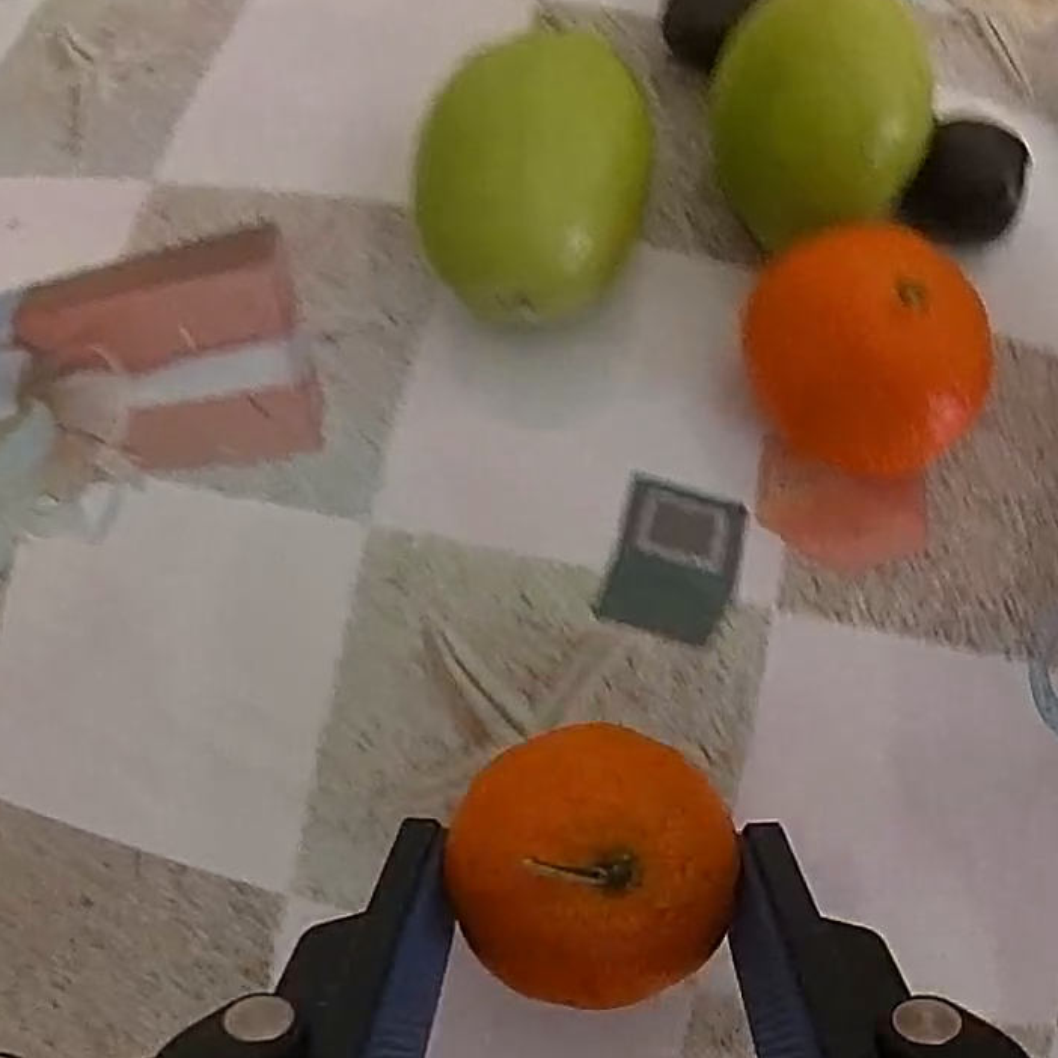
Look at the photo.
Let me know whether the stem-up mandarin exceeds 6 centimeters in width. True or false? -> False
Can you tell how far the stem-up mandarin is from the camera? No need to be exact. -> 10 centimeters
